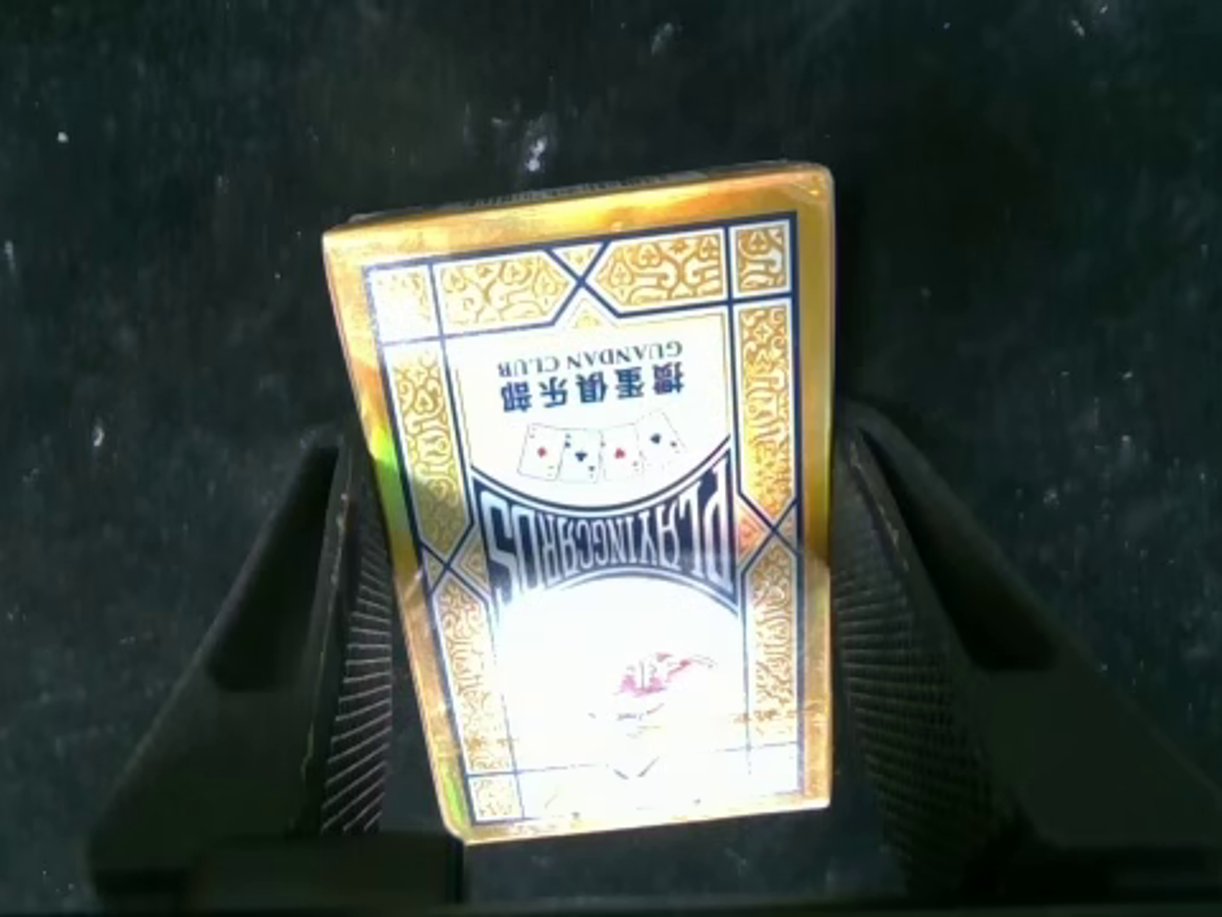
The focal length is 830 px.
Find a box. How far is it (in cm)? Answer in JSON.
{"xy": [586, 327], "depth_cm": 10.6}
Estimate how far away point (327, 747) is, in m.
0.08
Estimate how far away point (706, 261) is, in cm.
10.3
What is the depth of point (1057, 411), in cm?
12.4
